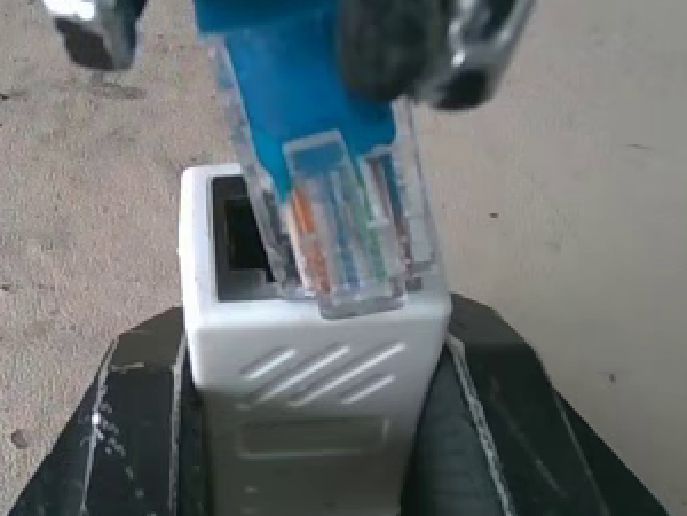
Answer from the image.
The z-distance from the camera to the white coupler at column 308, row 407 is seventy-five millimetres.
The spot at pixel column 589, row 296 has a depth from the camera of one hundred fourteen millimetres.
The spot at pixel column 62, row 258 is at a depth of one hundred seven millimetres.
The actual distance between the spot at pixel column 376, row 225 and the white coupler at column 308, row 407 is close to eighteen millimetres.
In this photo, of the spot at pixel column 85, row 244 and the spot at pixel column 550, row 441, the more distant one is the spot at pixel column 85, row 244.
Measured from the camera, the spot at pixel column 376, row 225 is sixty-five millimetres away.
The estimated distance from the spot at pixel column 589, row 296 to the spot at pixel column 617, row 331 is five millimetres.
